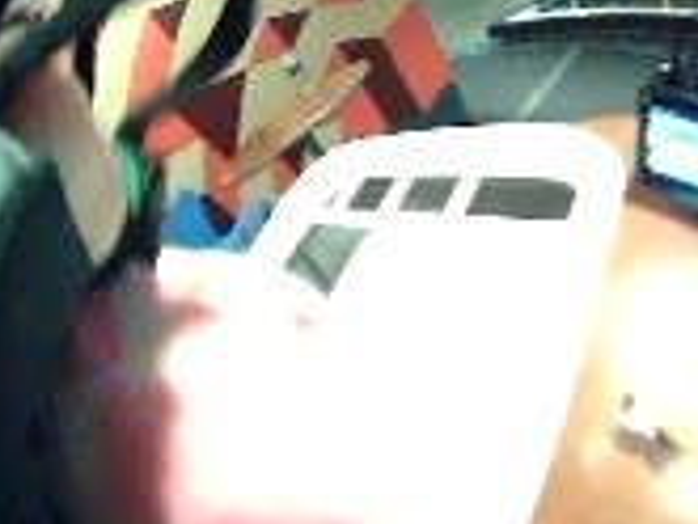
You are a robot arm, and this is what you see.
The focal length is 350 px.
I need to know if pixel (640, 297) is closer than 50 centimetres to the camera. yes
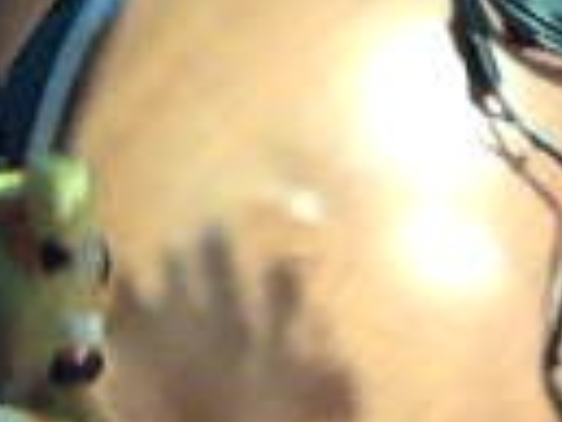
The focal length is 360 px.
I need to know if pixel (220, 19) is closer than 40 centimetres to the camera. yes
